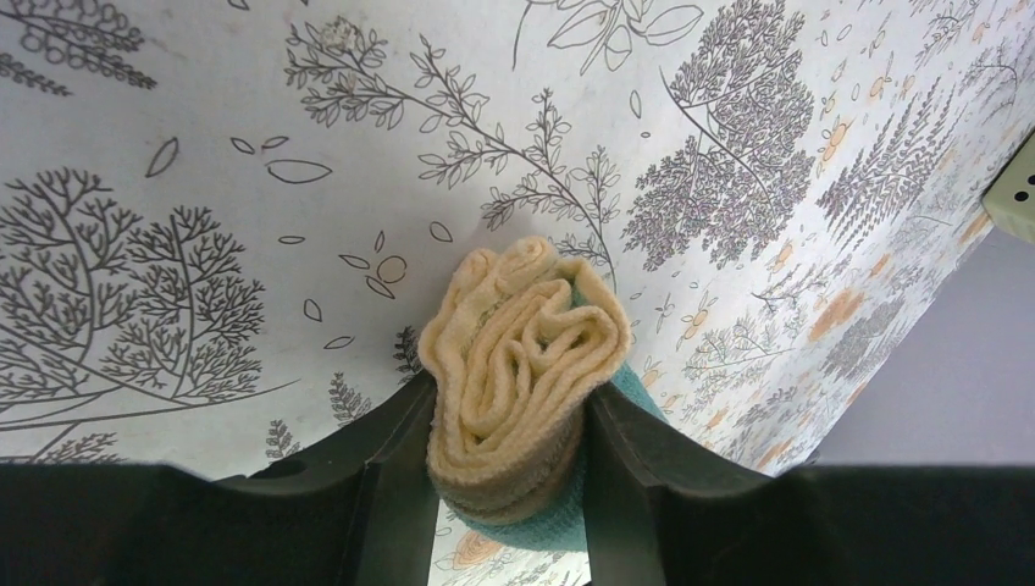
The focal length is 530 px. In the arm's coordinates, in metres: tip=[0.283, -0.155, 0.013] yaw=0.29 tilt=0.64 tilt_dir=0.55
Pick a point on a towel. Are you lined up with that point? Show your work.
Towel: at (526, 338)
Where the gripper would land if it went straight down: (488, 342)
Offset right in the picture ≈ -0.006 m (as if seen from straight overhead; perspective puts the point's pixel right of the landing spot)
Offset up in the picture ≈ 0.028 m
Picture right, in the arm's axes = (cos(yaw), sin(yaw)) = (cos(0.29), sin(0.29)) = (0.958, 0.286)
Picture up, in the arm's axes = (-sin(yaw), cos(yaw)) = (-0.286, 0.958)
Move = offset right * picture right + offset up * picture up = -0.006 * (0.958, 0.286) + 0.028 * (-0.286, 0.958) = (-0.014, 0.025) m
Goal = tip + move = (0.283, -0.155) + (-0.014, 0.025) = (0.269, -0.130) m
Length of the move = sqrt((-0.014)^2 + 0.025^2) = 0.029 m
Lined up (within 0.02 m)? 0.029 >= 0.02, so no
